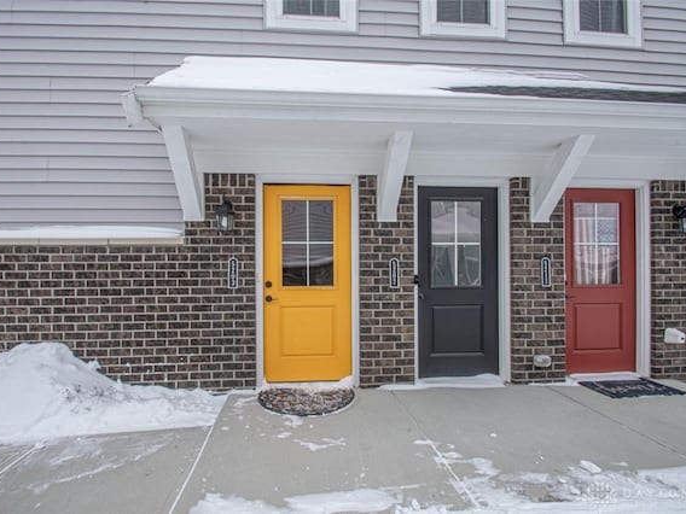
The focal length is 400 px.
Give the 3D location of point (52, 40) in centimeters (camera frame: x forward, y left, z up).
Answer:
(376, 282, 210)

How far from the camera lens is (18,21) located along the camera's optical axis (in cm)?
375

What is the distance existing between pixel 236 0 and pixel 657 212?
4.83m

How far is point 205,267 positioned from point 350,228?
1.45 metres

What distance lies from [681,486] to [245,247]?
138 inches

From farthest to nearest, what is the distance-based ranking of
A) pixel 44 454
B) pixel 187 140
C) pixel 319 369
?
pixel 319 369, pixel 187 140, pixel 44 454

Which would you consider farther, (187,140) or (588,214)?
(588,214)

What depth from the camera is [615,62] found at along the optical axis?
444cm

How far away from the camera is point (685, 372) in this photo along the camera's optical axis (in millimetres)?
4297

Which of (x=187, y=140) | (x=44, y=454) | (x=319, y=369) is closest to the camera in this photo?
(x=44, y=454)

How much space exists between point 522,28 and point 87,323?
533 centimetres

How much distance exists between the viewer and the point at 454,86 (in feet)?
11.3

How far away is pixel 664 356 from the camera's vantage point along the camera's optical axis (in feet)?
14.0

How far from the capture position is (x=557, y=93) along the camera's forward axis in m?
3.39

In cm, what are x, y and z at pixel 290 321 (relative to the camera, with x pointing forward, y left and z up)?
(392, 52, -64)

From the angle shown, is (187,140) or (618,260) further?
(618,260)

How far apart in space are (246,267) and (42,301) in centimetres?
192

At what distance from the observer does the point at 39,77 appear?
374 centimetres

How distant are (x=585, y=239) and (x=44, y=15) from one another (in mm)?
5905

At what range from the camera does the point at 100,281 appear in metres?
3.66

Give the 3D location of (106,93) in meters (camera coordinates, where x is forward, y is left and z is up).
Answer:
(3.78, 2.29, 1.58)

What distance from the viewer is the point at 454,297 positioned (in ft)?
13.5
